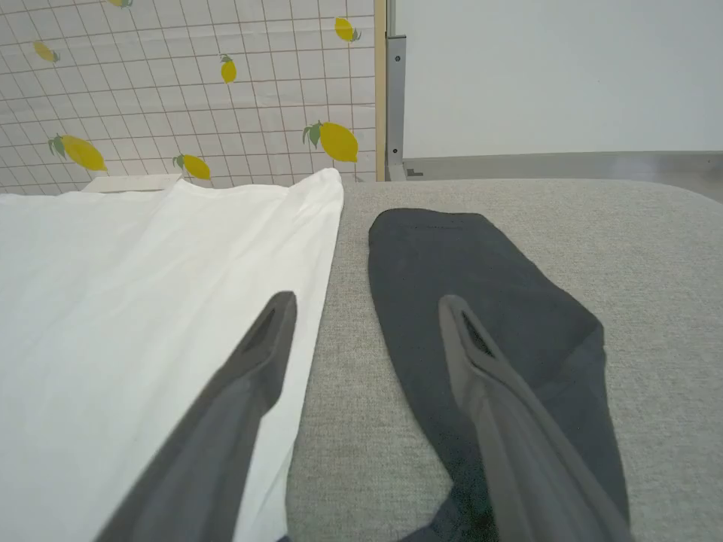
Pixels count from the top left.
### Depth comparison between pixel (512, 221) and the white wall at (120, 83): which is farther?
The white wall at (120, 83).

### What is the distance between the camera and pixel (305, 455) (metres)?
About 0.147m.

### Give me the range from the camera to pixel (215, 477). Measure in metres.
About 0.059m.

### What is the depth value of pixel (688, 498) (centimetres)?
About 13.3cm.

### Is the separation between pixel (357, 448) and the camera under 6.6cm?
No.

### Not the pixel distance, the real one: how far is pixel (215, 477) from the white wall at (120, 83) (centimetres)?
About 92.2cm.

